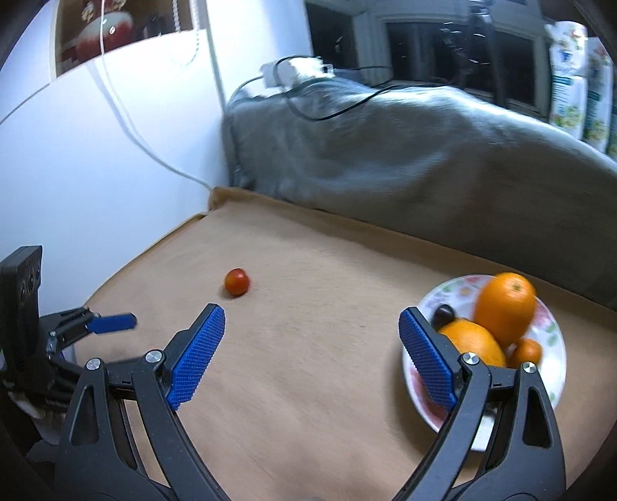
**Question:** Work out how far point [466, 125] is from the camera's viewpoint.
A) 17.5 cm
B) 25.3 cm
**Answer:** A

**Question:** Quick one: depth of point [338, 184]?
A) 19.8 cm
B) 30.5 cm
**Answer:** B

**Question:** Determine whether point [201, 153] or point [412, 380] is closer to the camera.
A) point [412, 380]
B) point [201, 153]
**Answer:** A

**Question:** What distance is point [169, 81] from the camera at?
A) 19.6 cm
B) 29.1 cm
**Answer:** B

**Question:** What distance is point [431, 217] from the camera at?
A) 24.9 cm
B) 38.1 cm
C) 58.4 cm
D) 16.2 cm
**Answer:** A

**Question:** How far into the scene is point [117, 263], counting from the camera?
A) 62.7 cm
B) 32.7 cm
**Answer:** B

**Question:** From point [431, 217], how far is point [338, 184]?
A) 12.7 cm
B) 20.4 cm
C) 7.9 cm
**Answer:** A

